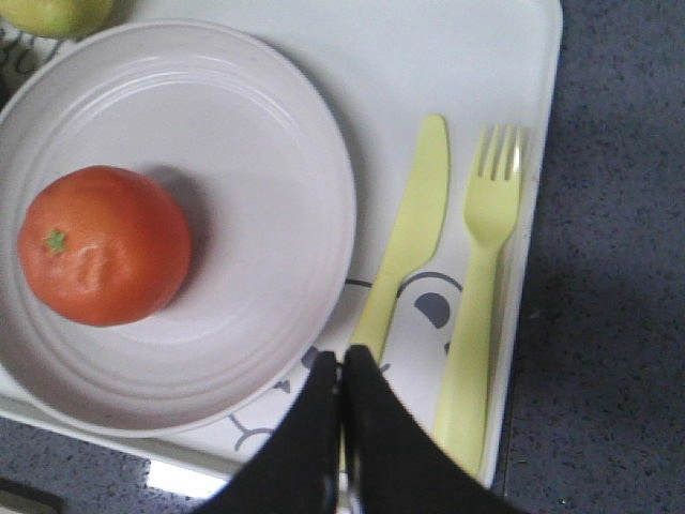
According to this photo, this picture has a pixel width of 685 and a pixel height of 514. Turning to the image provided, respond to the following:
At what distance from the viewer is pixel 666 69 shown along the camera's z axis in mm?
248

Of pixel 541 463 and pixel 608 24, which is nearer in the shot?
pixel 541 463

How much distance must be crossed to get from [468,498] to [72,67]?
283 mm

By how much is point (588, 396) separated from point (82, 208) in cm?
22.5

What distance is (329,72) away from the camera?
0.271 m

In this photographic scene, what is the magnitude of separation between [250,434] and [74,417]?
0.078 m

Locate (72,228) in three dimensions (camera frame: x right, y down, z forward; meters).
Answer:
(-0.105, -0.006, 0.210)

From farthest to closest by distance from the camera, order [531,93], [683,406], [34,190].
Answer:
[34,190], [531,93], [683,406]

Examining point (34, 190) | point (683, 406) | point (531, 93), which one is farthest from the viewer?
point (34, 190)

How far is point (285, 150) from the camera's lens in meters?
0.268

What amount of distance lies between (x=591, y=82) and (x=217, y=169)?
0.614ft

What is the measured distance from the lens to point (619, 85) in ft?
0.822

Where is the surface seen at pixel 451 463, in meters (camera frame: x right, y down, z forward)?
(0.015, 0.029, 0.072)

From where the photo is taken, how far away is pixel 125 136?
0.283 metres

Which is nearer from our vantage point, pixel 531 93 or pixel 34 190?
pixel 531 93

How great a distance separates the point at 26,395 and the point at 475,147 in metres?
0.236

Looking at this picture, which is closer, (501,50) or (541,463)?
(541,463)

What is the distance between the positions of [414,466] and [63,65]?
10.82 inches

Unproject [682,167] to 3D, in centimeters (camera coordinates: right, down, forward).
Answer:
(15.5, -3.5, 24.0)

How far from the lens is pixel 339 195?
25.6 cm

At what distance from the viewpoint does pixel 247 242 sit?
0.262m

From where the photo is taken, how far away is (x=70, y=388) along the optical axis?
250 mm

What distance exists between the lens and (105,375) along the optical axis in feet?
0.851
